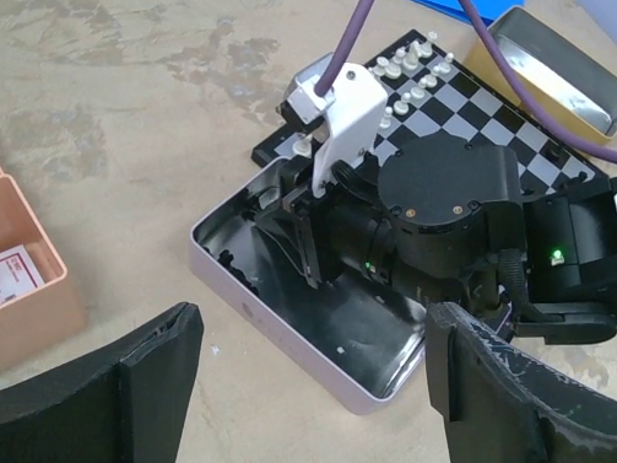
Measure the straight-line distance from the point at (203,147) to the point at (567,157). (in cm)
39.3
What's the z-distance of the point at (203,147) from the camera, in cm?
49.3
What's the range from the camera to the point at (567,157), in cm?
56.8
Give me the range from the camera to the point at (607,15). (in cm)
78.8
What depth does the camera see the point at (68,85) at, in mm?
496
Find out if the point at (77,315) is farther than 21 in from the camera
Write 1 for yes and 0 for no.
0
